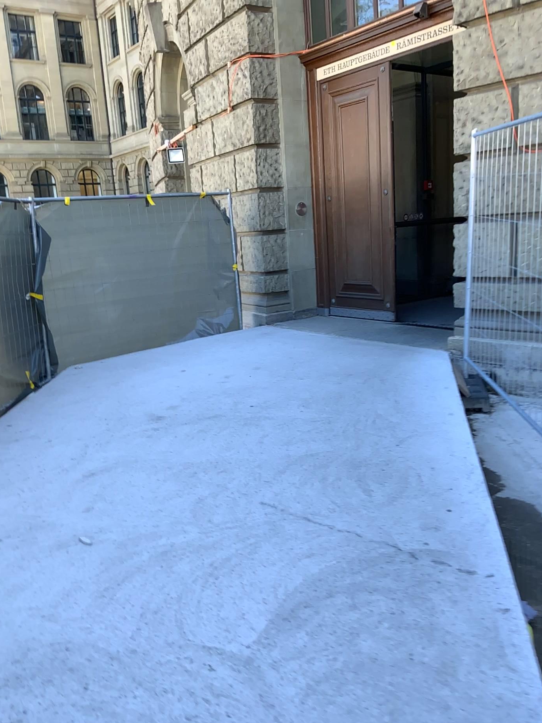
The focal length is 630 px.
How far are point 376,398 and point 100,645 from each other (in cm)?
285

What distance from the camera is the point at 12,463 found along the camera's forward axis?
402 centimetres

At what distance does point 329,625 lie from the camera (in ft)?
7.46

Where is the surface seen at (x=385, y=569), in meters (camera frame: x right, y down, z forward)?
(0.47, 0.85, 2.58)

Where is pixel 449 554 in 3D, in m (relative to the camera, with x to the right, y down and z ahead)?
(0.75, 0.81, 2.64)

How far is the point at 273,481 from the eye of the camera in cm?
345

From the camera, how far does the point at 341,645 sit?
2166 millimetres

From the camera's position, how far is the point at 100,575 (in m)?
2.69

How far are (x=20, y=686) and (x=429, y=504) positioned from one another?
1.91m

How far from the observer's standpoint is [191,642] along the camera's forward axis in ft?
7.32

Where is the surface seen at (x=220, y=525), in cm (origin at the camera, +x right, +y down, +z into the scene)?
(-24, 79, 302)

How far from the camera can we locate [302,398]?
4786mm

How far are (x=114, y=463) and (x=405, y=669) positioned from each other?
2317mm

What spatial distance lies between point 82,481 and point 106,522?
58 cm

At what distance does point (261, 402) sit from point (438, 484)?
6.03 feet

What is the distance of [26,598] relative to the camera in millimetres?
2566

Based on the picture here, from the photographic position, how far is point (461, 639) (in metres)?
2.16

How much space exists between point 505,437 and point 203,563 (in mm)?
2508
